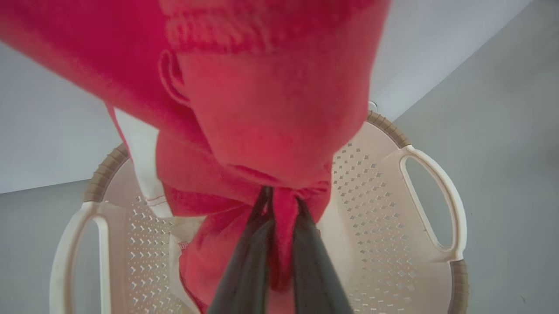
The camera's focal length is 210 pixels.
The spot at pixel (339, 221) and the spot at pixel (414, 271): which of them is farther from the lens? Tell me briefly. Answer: Looks like the spot at pixel (339, 221).
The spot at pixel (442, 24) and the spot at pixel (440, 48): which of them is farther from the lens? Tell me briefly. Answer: Looks like the spot at pixel (440, 48).
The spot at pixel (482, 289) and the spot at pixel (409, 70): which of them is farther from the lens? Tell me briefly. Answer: Looks like the spot at pixel (482, 289).
